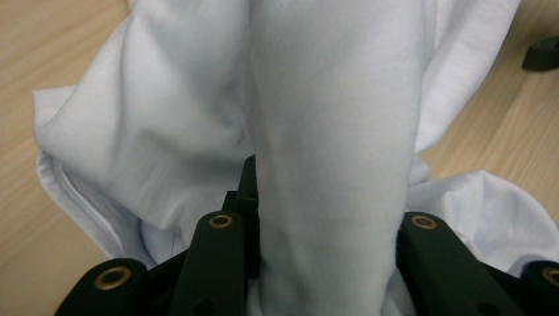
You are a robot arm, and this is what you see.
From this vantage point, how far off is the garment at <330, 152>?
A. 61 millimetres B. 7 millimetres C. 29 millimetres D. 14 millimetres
A.
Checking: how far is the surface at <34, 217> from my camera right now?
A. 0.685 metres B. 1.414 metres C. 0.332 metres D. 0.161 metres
D.
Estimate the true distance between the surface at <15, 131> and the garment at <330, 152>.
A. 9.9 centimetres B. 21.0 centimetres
B.
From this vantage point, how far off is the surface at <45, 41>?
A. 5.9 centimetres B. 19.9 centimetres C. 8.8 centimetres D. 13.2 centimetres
B.
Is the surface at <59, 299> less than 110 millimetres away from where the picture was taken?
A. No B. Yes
A.
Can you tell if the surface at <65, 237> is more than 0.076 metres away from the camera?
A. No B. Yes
B.
